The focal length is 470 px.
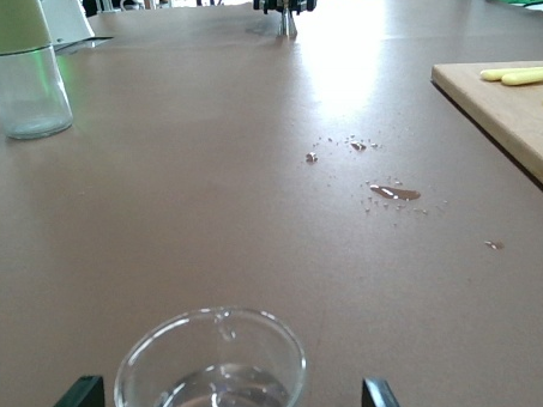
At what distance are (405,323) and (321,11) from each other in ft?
3.77

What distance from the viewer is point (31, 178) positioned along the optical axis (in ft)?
1.25

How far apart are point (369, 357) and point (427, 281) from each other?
0.06 metres

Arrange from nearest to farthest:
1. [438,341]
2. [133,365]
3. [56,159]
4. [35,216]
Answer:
1. [133,365]
2. [438,341]
3. [35,216]
4. [56,159]

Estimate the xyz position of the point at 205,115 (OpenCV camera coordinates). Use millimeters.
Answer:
(-71, -94, 501)

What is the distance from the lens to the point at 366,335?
20.5 centimetres

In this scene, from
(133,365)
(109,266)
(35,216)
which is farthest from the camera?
(35,216)

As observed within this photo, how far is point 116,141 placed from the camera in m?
0.45

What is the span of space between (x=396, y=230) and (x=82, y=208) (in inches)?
8.50

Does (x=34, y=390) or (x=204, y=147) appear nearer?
(x=34, y=390)

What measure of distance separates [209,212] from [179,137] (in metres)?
0.16

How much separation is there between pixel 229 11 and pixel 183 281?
1.25 meters

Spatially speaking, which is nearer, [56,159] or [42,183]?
[42,183]

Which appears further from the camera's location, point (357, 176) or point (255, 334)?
point (357, 176)

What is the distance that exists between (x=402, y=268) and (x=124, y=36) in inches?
38.72

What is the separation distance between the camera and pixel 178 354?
0.608 feet

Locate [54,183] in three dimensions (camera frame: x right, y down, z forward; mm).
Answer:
(-175, -16, 371)

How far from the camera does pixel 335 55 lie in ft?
2.40

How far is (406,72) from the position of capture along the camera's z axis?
61.5 cm

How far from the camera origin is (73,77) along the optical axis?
0.71m

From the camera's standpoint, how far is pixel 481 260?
249 mm

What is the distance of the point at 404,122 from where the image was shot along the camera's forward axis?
445mm

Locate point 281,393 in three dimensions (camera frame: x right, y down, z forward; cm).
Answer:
(0.4, 7.5, 17.9)
